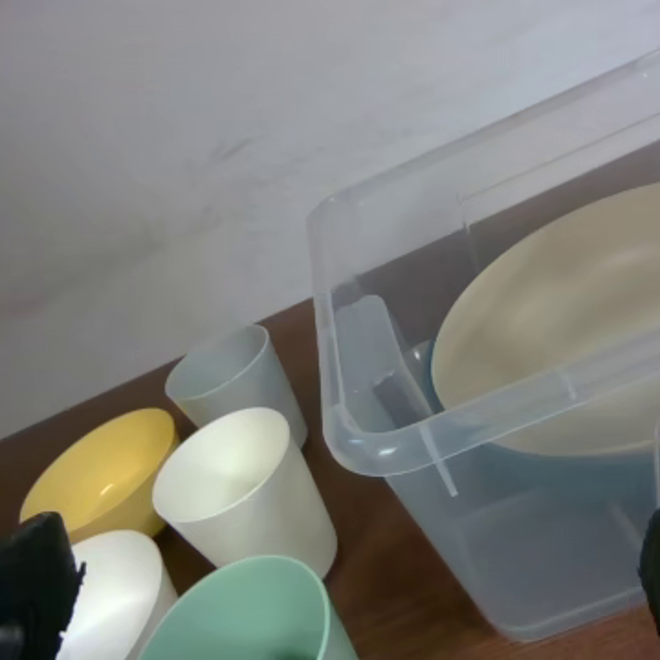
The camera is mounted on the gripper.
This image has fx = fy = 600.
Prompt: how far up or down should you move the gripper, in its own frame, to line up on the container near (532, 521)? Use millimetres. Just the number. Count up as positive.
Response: -73

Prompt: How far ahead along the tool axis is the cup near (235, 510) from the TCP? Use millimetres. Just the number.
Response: 129

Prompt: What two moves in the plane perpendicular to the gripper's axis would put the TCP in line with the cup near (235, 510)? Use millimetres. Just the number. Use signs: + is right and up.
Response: -57, -113

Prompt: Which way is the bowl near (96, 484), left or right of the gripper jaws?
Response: left

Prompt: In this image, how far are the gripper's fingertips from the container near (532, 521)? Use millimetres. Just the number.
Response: 123

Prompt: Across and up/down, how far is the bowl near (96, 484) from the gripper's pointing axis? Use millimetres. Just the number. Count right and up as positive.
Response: -206, -232

